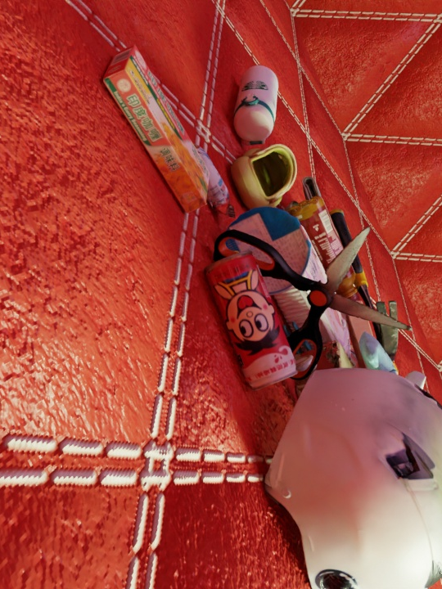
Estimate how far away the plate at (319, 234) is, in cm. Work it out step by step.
Opposite edges: (292, 201), (333, 261)
Physical span across the line of sight: about 12.1 cm
Span in the image = sqrt((333 - 292)^2 + (261 - 201)^2) = 73 px
Focal length: about 750 px
Distance = focal length * physical span / span in the image = 750 * 12.1 / 73 = 124.3 cm
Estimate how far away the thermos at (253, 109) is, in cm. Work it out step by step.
Opposite edges: (264, 66), (248, 144)
Physical span across the line of sight: about 12.8 cm
Span in the image = sqrt((264 - 248)^2 + (144 - 66)^2) = 80 px
Distance = focal length * physical span / span in the image = 750 * 12.8 / 80 = 120.0 cm
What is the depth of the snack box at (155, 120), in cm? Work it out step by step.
Opposite edges: (115, 55), (202, 206)
Physical span across the line of sight: about 17.5 cm
Span in the image = sqrt((202 - 115)^2 + (206 - 55)^2) = 174 px
Distance = focal length * physical span / span in the image = 750 * 17.5 / 174 = 75.4 cm
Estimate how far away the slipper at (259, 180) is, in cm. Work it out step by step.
Opposite edges: (231, 173), (297, 173)
Physical span across the line of sight: about 9.4 cm
Span in the image = 297 - 231 = 66 px
Distance = focal length * physical span / span in the image = 750 * 9.4 / 66 = 106.8 cm
